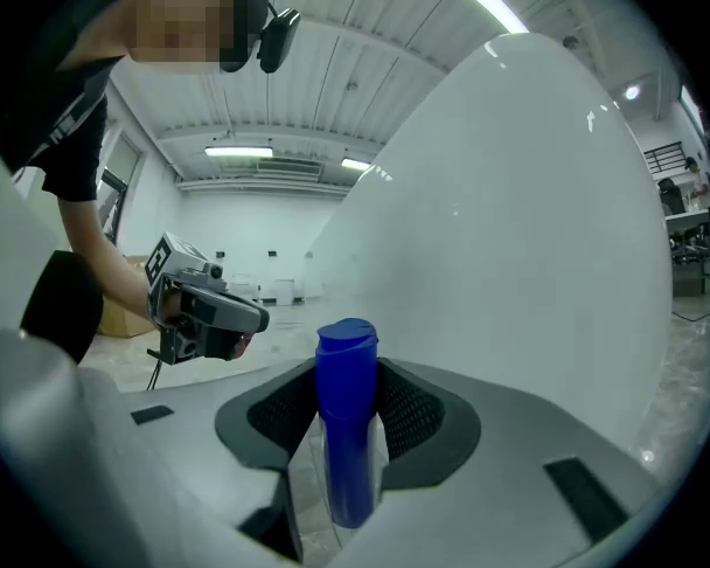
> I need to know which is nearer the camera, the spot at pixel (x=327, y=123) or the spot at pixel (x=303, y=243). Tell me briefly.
The spot at pixel (x=327, y=123), by the look of it.
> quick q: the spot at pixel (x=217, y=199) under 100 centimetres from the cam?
no
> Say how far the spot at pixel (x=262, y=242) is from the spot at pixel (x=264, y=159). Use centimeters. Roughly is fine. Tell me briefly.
Looks like 170 centimetres.
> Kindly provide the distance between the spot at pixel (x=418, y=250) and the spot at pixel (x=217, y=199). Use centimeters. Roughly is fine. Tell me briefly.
Roughly 470 centimetres.
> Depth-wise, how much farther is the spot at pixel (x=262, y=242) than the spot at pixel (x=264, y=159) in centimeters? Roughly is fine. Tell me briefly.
It's 84 centimetres farther away.
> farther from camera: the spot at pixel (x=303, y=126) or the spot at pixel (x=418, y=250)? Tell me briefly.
The spot at pixel (x=303, y=126) sits farther back.
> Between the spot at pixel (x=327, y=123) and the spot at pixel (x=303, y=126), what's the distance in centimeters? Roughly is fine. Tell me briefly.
Around 41 centimetres, point to point.
